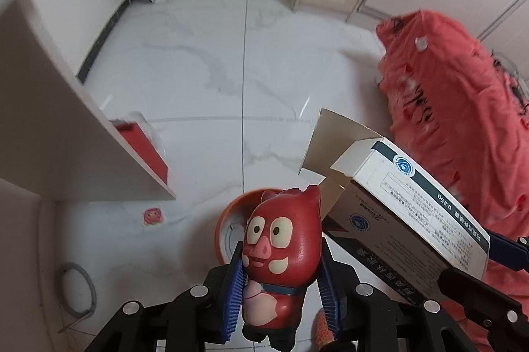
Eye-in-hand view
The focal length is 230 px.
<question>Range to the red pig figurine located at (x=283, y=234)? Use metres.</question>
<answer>0.093 m</answer>
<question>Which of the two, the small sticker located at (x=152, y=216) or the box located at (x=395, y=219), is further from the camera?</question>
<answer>The small sticker</answer>
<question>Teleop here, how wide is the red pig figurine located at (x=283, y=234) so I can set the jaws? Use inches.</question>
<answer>1.2 in</answer>
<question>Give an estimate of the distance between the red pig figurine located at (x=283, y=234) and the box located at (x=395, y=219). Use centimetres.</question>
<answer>5.3 cm</answer>
